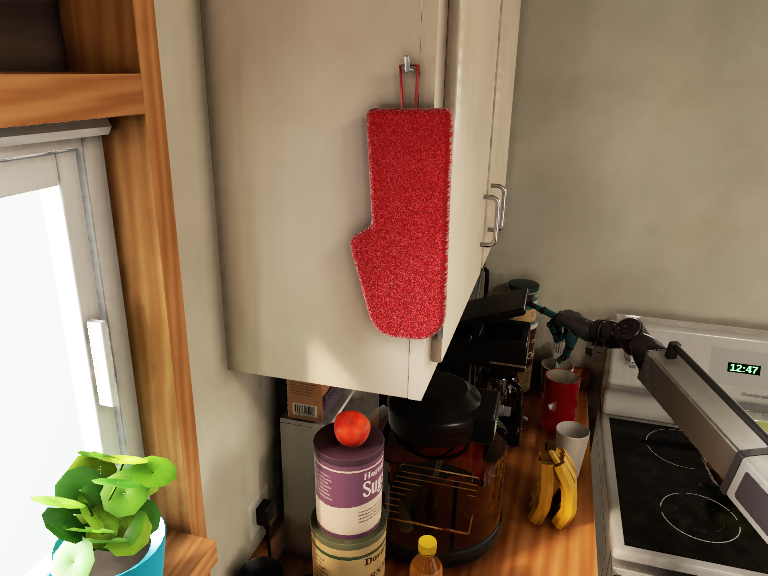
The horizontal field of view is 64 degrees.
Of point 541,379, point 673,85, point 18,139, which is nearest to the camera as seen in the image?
point 18,139

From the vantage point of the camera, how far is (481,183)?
1176 millimetres

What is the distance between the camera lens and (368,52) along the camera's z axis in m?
0.77

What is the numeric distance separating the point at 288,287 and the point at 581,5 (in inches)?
47.75

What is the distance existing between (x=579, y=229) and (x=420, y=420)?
894mm

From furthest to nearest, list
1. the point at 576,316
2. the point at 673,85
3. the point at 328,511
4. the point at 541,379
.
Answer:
the point at 541,379 → the point at 673,85 → the point at 576,316 → the point at 328,511

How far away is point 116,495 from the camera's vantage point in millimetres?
724

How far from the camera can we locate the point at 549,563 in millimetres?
1248

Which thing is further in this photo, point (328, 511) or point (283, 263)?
point (328, 511)

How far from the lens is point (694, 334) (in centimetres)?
168.2

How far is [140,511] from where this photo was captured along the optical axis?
2.403ft

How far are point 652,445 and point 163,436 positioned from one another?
130.7cm

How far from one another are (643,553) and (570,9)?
1.33 metres

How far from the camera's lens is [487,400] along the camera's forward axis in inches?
49.09

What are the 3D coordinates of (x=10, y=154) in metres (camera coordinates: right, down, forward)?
(-0.381, -0.136, 0.623)

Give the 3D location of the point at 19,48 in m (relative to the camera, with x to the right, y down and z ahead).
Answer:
(-0.396, -0.260, 0.664)

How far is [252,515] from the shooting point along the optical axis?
3.742ft

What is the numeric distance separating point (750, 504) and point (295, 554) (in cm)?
84.7

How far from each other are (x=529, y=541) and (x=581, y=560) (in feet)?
0.36

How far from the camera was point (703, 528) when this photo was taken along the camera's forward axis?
4.414ft

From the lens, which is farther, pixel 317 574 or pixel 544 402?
pixel 544 402

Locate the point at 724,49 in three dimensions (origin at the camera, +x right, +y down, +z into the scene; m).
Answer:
(0.863, -0.604, 1.548)

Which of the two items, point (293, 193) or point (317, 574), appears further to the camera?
point (317, 574)
